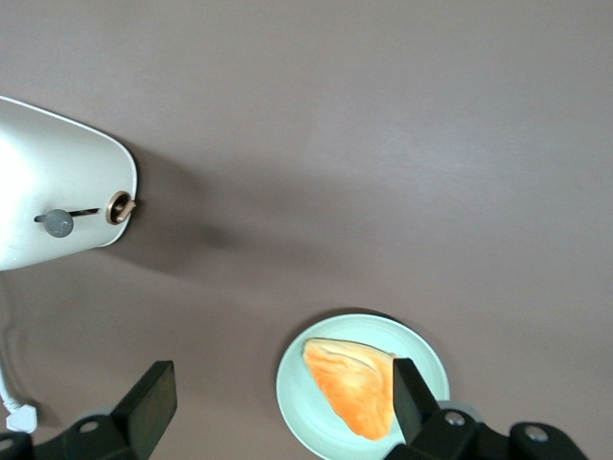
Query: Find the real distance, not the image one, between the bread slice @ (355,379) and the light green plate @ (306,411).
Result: about 9.3 cm
